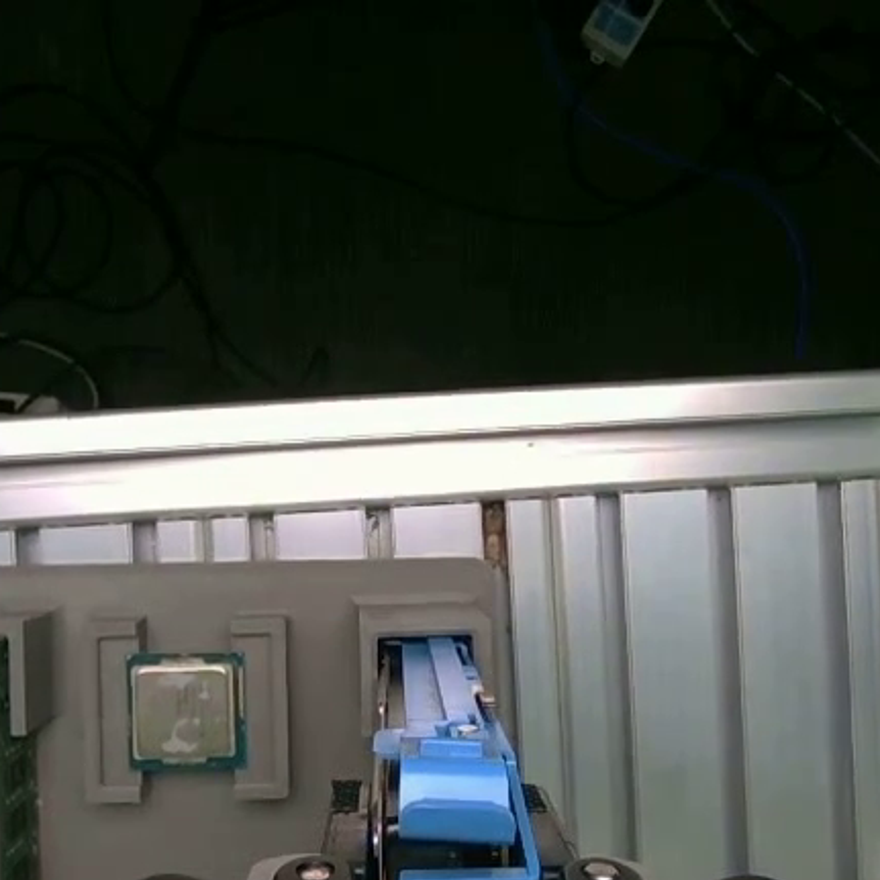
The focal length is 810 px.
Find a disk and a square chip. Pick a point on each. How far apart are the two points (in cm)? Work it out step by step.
Disk: pixel (444, 760), depth ≈ 13.8 cm
Square chip: pixel (182, 711), depth ≈ 25.8 cm
Gap in the image plane ≈ 8.0 cm
Depth gap = 25.8 - 13.8 = 12.0 cm
Total distance = sqrt(gap in the image plane^2 + depth gap^2) = sqrt(8.0^2 + 12.0^2) = 14.4 cm
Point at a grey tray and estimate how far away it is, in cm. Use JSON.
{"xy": [274, 599], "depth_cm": 27.1}
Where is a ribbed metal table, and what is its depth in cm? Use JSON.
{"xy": [762, 672], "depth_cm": 28.7}
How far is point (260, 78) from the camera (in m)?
1.10
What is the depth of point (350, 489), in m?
0.28
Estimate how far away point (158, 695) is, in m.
0.26
